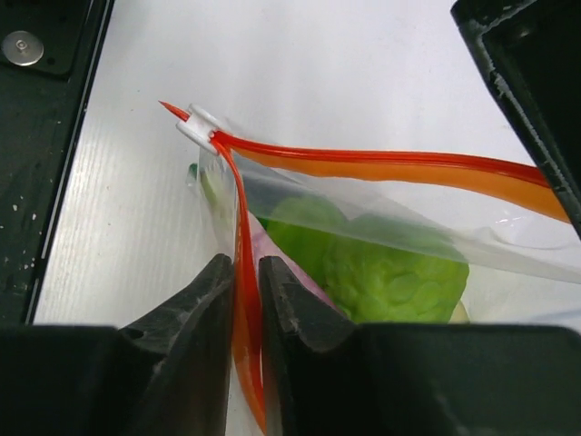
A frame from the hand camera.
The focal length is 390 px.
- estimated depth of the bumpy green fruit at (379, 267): 23.2 centimetres.
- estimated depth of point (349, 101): 39.5 centimetres.
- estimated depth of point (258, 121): 35.7 centimetres.
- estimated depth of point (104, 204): 29.9 centimetres.
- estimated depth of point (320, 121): 37.9 centimetres.
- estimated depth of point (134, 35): 33.2 centimetres.
